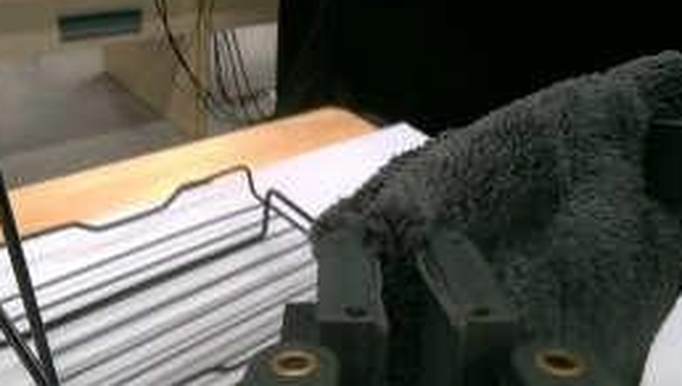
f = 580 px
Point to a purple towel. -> Not in the image
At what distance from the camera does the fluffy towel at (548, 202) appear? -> 6.1 in
